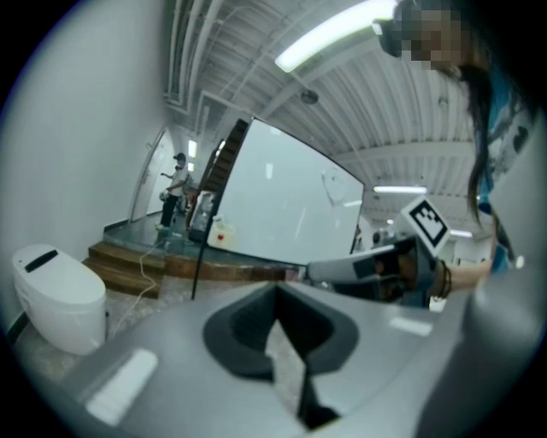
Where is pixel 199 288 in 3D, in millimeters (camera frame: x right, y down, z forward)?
(-979, 919, 1422)

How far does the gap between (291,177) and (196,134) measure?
327.5 centimetres

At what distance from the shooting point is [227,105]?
1521 millimetres

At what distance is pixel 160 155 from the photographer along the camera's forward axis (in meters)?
2.225

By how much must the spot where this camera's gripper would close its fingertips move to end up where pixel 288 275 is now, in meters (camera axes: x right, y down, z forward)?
(0.281, 1.125, 2.430)

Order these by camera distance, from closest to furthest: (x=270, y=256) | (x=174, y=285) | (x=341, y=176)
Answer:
(x=270, y=256), (x=341, y=176), (x=174, y=285)

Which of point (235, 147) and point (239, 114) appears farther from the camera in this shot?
point (235, 147)

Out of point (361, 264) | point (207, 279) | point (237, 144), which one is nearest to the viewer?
point (361, 264)

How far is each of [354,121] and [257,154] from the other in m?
1.833

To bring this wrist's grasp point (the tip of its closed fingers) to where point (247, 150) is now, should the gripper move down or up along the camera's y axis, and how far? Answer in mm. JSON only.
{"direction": "up", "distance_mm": 478}

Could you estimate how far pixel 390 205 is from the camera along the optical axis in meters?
3.535

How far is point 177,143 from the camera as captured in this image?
3.017 m

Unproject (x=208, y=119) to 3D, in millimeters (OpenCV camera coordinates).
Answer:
(-1380, -2063, 2111)

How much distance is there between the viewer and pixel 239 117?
1.934m

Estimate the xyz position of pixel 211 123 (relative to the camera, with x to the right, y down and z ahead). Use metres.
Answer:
(-1.354, -2.043, 2.239)

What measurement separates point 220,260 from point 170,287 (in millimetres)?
826

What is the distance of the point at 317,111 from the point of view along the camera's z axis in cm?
157.8

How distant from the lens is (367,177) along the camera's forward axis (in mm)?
2717

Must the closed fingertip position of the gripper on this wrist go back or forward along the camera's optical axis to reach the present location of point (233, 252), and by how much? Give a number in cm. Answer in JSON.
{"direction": "forward", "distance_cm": 63.5}

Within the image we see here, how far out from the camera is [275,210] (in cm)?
82.3

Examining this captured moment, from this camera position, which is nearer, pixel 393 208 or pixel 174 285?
pixel 174 285

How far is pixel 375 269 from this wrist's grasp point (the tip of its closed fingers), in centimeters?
9.8

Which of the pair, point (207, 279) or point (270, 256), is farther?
point (207, 279)

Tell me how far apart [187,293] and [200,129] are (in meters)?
3.225

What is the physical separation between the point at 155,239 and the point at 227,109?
8.151ft

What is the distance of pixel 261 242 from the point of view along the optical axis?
797mm

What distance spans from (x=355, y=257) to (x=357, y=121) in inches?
91.92
